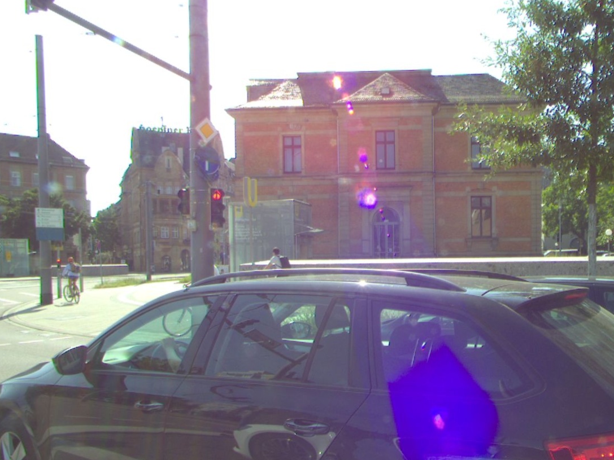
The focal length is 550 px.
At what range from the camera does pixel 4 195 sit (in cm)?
8100

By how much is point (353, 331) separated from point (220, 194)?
8.87 m

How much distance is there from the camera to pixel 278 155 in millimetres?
37662

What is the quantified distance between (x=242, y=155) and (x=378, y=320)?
36370 millimetres

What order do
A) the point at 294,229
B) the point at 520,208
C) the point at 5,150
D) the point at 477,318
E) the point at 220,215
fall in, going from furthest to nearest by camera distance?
the point at 5,150 → the point at 520,208 → the point at 294,229 → the point at 220,215 → the point at 477,318

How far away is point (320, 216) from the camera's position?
36.9 meters

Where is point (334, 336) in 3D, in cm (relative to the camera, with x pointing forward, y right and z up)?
(330, 17, -61)

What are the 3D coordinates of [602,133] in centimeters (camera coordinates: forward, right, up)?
(656, 370, 118)

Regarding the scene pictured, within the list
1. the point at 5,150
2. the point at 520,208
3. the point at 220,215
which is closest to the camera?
the point at 220,215

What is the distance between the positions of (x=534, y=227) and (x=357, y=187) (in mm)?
11662

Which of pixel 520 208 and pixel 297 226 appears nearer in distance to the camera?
pixel 297 226

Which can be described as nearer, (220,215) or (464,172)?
(220,215)

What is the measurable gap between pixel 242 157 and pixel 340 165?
6.68 metres

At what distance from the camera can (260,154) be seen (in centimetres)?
3788

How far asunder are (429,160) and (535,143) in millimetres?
28247

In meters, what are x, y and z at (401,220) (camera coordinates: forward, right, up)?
(34.97, 6.09, 0.61)

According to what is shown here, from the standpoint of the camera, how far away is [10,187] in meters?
86.8

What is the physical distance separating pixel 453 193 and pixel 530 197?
196 inches

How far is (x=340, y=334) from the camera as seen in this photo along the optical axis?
3393 mm

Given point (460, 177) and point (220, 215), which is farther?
point (460, 177)

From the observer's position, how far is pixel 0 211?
81319 millimetres

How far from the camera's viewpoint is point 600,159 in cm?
682

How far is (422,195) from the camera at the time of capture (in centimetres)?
3481
